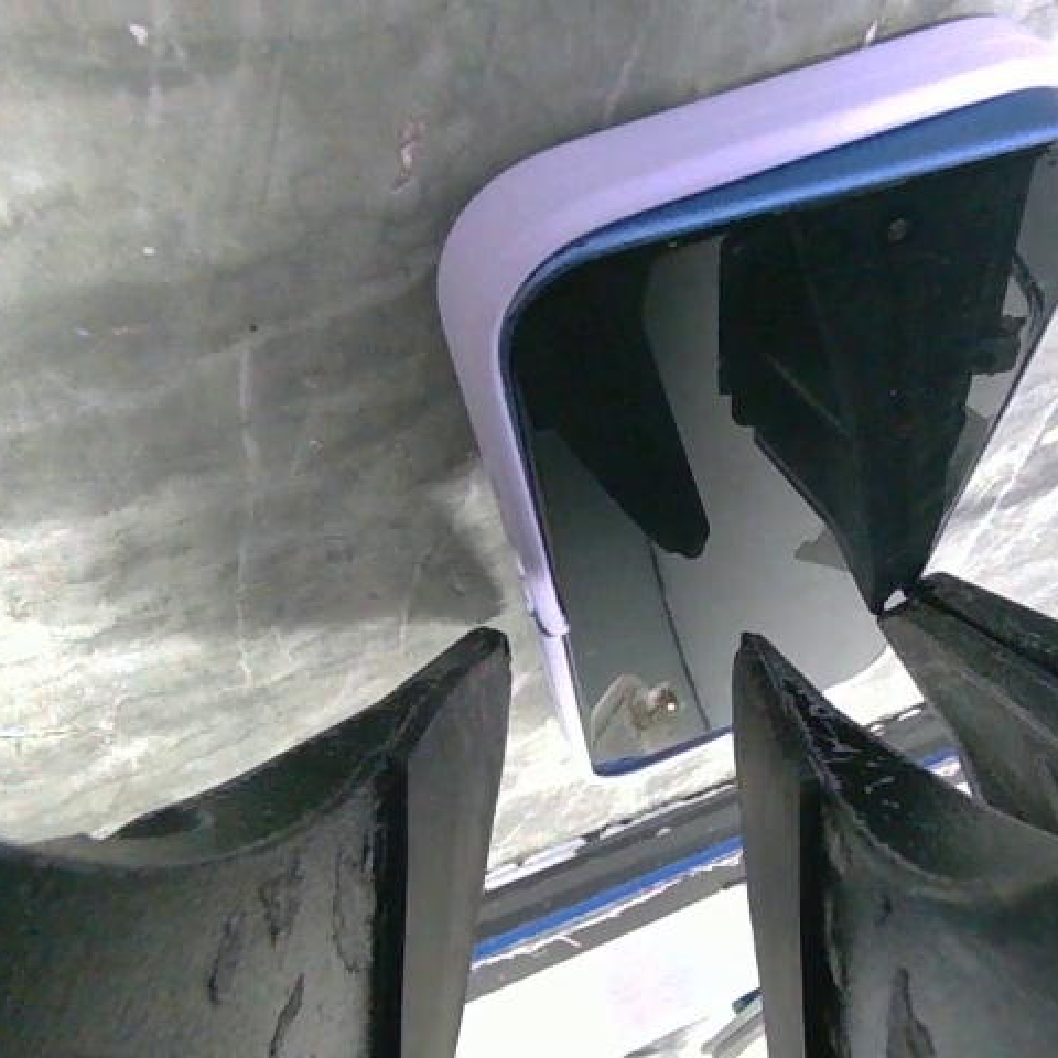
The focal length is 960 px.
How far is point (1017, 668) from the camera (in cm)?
16.6
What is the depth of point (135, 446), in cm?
9.9
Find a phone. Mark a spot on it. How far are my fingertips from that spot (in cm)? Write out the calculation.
Where the fingertips would meet: pixel (617, 647), depth ≈ 14.9 cm
Phone: pixel (752, 285), depth ≈ 9.9 cm
Ahead = object depth − fingertip depth = 9.9 − 14.9 = -5.0 cm
Right of the fingertips ≈ 1.6 cm
Down from the fingertips ≈ -4.3 cm
Distance = √(ahead² + right² + down²) = √((-5.0)² + 1.6² + (-4.3)²) = 6.8 cm
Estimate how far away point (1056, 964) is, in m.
0.039
